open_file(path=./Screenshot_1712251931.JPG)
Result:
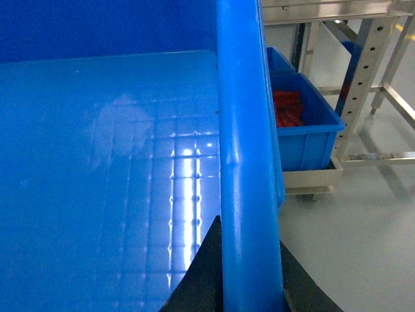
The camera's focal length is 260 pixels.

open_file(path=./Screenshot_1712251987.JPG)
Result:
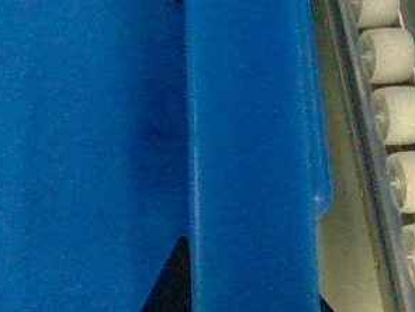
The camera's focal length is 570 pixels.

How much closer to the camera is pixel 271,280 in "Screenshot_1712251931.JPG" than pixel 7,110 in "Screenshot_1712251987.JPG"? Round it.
18 cm.
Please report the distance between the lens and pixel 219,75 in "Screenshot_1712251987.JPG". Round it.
7 cm.
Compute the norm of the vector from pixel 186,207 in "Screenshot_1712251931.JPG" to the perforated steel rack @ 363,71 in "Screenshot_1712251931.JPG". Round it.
72 cm.
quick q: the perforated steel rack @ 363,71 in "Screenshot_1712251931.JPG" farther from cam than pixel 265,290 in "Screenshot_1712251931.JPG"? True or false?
True.
